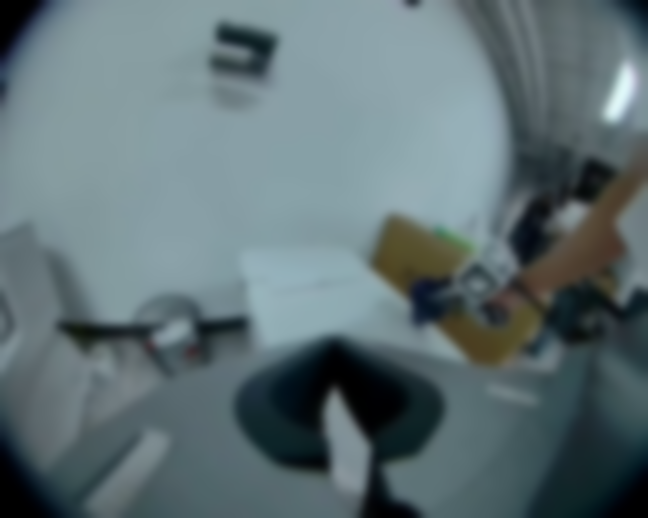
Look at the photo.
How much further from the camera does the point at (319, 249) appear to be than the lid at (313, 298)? 21.1 cm.
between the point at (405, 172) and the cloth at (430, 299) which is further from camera The point at (405, 172).
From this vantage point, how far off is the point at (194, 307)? 58.9 cm.
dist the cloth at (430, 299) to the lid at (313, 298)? 26.3 cm.
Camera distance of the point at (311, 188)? 60.4 cm.
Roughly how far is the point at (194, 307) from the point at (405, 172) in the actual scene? 114.1 cm.
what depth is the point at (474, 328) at 49.2 cm.
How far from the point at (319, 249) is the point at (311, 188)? 23.3 cm.
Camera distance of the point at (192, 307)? 58.2 cm.
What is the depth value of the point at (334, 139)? 53.7 cm.
